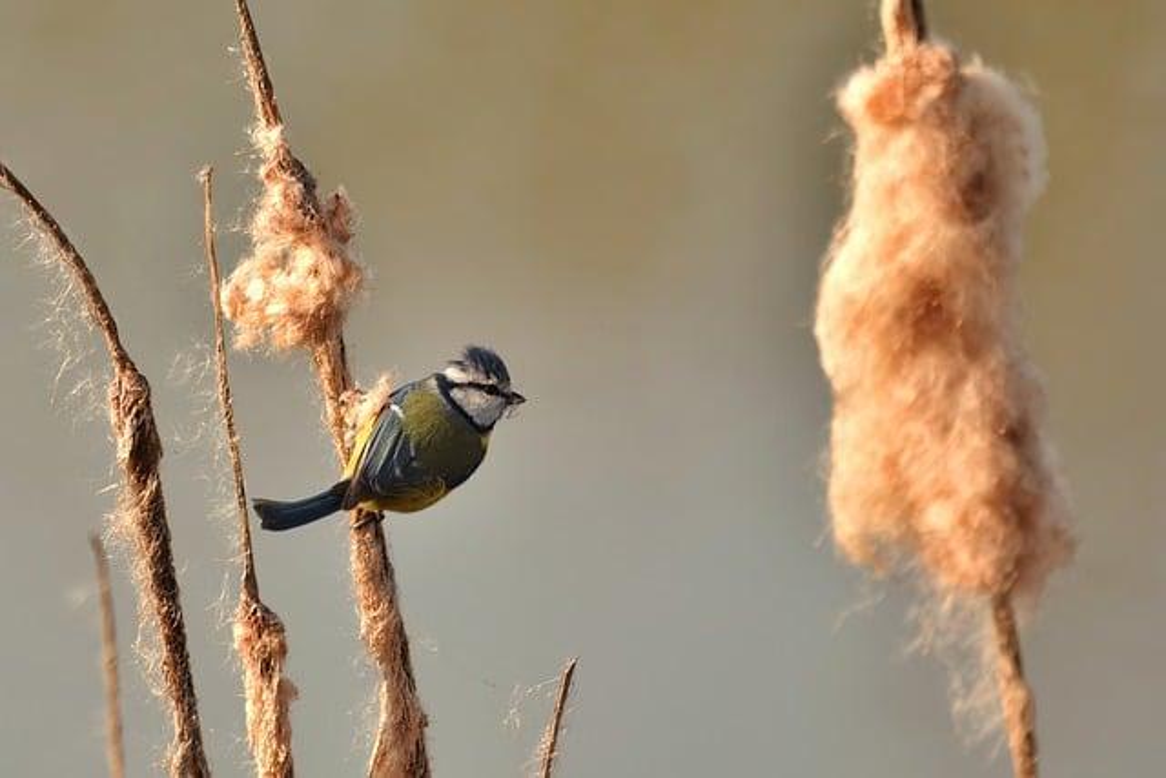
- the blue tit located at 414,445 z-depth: 1.047 meters
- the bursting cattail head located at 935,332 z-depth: 0.852 meters
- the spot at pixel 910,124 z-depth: 0.845 meters
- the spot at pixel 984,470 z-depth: 0.842 meters
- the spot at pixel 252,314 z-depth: 0.966 meters
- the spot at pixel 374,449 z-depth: 1.023 meters
